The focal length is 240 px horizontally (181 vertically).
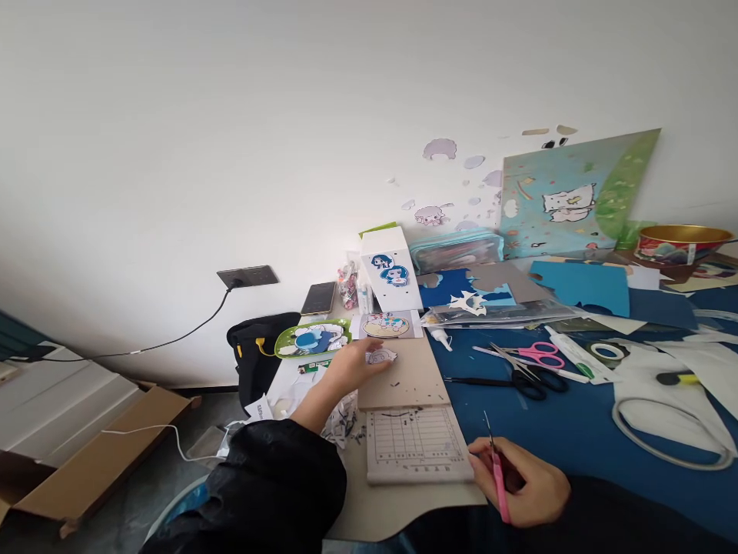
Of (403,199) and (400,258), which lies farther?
(403,199)

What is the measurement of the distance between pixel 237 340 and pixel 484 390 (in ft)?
2.494

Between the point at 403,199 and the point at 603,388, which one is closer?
the point at 603,388

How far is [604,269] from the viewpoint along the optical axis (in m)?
0.546

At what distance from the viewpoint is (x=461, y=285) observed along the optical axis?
515mm

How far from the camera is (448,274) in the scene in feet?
1.849

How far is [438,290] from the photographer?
1.709ft

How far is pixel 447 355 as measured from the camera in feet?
1.472

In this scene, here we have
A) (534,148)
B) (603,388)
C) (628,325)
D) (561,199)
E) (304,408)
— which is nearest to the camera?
(304,408)

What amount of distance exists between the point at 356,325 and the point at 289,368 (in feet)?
0.565

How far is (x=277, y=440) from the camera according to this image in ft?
0.811

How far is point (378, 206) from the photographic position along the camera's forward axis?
1.977ft

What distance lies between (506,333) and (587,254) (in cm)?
42.3

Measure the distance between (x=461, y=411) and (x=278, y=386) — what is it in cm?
31.1

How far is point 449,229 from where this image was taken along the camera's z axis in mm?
644

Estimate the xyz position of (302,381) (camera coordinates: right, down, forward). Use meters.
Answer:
(-0.124, 0.256, 0.447)

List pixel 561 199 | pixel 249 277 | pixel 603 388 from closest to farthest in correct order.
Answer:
pixel 603 388, pixel 561 199, pixel 249 277

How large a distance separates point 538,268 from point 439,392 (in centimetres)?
42.2

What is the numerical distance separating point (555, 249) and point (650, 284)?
8.23 inches

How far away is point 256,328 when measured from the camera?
780mm

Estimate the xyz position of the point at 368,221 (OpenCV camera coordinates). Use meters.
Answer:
(-0.001, -0.189, 0.622)

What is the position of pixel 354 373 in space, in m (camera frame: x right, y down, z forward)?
(-0.020, 0.167, 0.322)

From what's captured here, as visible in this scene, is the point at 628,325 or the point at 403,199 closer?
the point at 628,325
